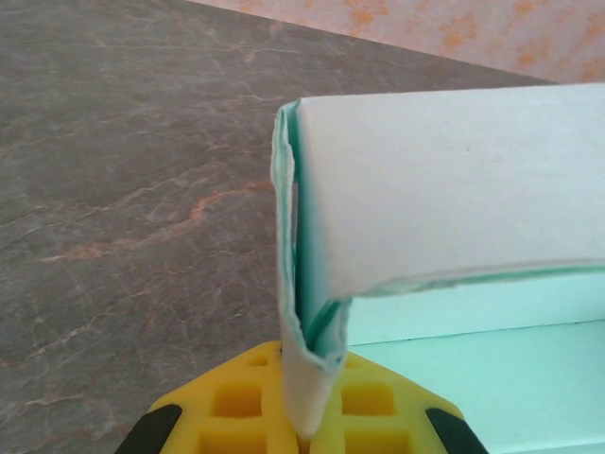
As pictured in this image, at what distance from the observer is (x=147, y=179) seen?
0.270 m

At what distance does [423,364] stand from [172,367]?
0.140 m

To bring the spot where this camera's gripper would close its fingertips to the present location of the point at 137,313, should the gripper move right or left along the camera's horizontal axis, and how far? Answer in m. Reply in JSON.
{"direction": "left", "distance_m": 0.096}

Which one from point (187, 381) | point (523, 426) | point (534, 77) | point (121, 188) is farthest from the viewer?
point (534, 77)

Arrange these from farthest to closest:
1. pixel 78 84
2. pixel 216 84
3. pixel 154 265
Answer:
pixel 216 84, pixel 78 84, pixel 154 265

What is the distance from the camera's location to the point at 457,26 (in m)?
0.498

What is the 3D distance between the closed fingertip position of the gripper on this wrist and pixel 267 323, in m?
0.152

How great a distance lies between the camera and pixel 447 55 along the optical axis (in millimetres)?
533

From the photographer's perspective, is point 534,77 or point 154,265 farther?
point 534,77

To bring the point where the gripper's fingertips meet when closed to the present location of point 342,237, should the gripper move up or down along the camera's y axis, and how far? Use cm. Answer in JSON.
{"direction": "up", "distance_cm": 3.3}

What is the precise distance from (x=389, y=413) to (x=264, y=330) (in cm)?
18.1

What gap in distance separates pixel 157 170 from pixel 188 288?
0.316 feet

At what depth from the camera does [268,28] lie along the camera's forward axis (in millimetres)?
425

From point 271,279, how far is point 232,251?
34 mm

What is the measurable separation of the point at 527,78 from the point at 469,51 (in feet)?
0.429

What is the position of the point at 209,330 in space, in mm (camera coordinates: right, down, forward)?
(-54, 63, 228)

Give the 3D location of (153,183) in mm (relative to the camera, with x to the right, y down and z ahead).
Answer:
(-105, -32, 269)

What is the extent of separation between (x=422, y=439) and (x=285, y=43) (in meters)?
0.440

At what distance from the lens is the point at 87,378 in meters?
0.195

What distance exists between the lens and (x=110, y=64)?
12.50 inches

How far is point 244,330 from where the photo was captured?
0.235 meters

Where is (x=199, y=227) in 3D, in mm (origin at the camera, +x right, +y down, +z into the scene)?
(-69, 0, 263)

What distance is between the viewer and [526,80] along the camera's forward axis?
0.581m

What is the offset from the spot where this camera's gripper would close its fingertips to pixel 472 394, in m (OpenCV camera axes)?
(0.064, 0.028, 0.045)

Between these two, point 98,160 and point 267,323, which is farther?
point 98,160

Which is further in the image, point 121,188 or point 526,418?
point 121,188

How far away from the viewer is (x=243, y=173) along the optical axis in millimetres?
301
